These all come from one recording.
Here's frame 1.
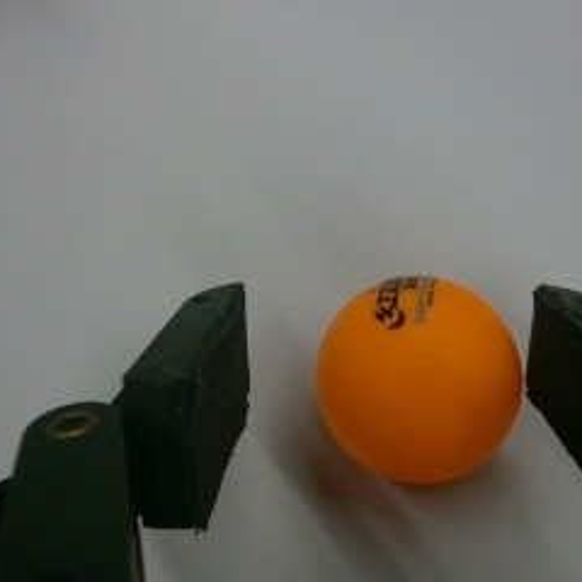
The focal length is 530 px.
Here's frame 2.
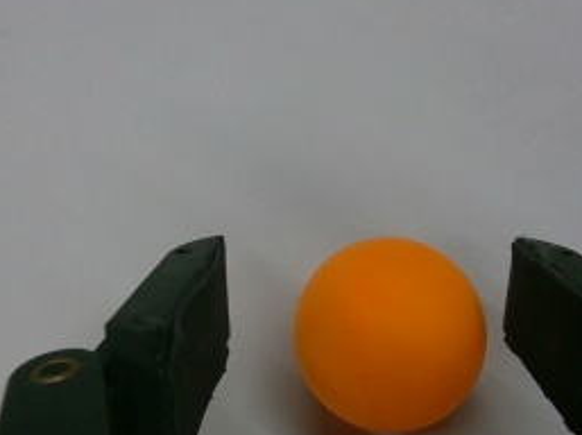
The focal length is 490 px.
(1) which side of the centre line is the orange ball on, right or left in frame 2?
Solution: Right
